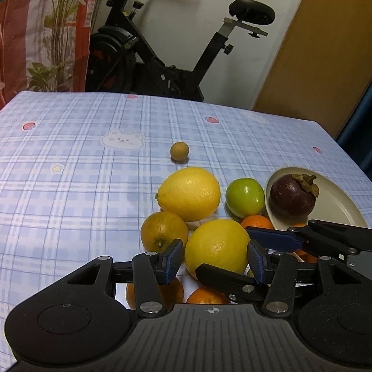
- Checking: how far is the cream plate at column 338, row 203 from my camera right now?
- Maybe 31.1 centimetres.
- Can I get the width of the green fruit at column 245, row 198?
- It measures about 4.5 centimetres.
- is the small brown fruit at column 179, row 151 thinner than 1.5 centimetres across
Yes or no?
- No
- Can you tell me which is farther away, the blue checked tablecloth at column 75, row 186 or the small brown fruit at column 179, row 151?
- The more distant is the small brown fruit.
